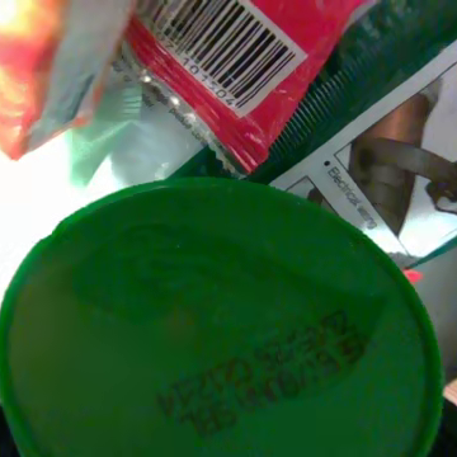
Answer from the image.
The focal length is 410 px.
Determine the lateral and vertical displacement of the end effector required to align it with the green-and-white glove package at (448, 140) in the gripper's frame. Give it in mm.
right by 69 mm, up by 45 mm
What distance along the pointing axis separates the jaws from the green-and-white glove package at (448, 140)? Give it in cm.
about 4.0 cm
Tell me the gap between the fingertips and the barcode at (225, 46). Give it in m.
about 0.073 m
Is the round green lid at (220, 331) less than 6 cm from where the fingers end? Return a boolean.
true
